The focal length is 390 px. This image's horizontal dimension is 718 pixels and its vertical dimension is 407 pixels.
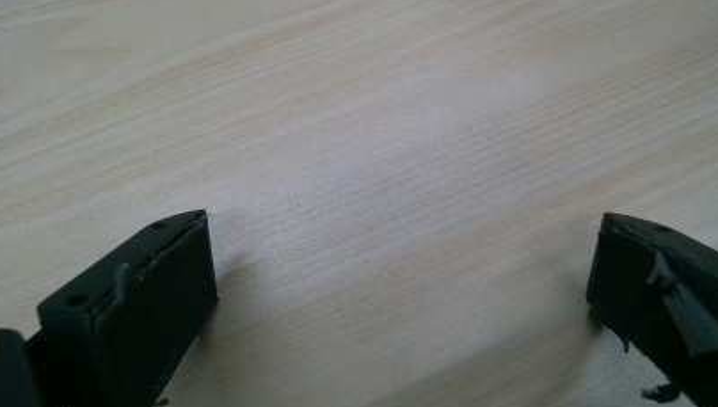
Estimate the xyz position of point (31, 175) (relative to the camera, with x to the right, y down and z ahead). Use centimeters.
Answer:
(-9.9, -0.9, 11.7)

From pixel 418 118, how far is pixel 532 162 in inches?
1.47

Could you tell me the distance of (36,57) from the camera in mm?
134

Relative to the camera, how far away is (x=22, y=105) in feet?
0.415

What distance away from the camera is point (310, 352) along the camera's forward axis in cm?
9.8

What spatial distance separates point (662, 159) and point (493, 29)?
6.9 centimetres

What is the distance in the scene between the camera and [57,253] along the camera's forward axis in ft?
0.356

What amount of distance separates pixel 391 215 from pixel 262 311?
0.044 metres

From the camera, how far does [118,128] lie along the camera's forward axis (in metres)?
0.123

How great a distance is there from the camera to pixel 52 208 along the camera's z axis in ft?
0.372

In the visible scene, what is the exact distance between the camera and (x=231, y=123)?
0.123m

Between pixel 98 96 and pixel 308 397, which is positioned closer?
pixel 308 397

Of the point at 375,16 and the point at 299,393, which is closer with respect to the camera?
the point at 299,393

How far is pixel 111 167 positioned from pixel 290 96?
0.059 m

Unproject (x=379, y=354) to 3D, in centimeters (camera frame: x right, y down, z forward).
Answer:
(0.5, 3.9, 9.8)

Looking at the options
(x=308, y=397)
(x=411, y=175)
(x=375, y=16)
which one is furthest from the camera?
(x=375, y=16)

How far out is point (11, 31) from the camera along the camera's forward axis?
138 millimetres

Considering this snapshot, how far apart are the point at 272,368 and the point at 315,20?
4.53 inches

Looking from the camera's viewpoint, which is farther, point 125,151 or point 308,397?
point 125,151

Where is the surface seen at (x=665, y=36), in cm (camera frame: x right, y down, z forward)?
(10.8, -5.9, 13.3)

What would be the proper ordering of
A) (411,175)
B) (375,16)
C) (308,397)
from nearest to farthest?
(308,397) → (411,175) → (375,16)

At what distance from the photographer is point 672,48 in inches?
5.16
